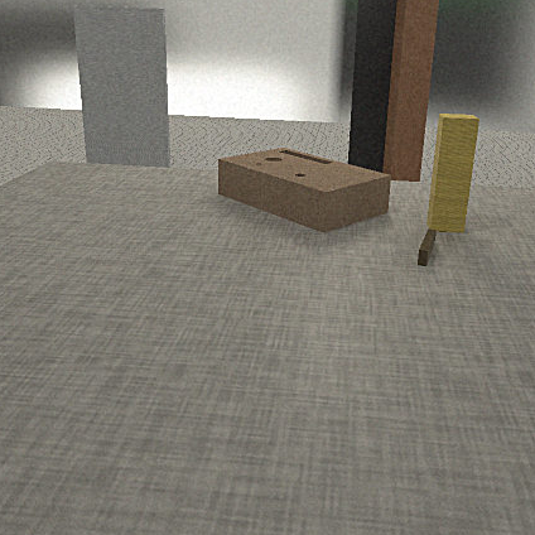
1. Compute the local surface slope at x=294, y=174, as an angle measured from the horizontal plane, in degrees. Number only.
1
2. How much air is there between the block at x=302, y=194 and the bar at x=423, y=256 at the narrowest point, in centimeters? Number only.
10.4
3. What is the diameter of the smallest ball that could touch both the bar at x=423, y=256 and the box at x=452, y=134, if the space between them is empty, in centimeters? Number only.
4.4
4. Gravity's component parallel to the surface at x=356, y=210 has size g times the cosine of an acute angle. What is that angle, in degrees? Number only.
0
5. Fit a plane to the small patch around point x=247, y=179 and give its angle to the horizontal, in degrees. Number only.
90
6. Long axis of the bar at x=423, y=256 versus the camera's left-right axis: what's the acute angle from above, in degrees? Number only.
68
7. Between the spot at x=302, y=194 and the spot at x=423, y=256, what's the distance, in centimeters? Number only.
18.5
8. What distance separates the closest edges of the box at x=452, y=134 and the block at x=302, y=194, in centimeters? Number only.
6.3
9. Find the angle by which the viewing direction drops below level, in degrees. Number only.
24
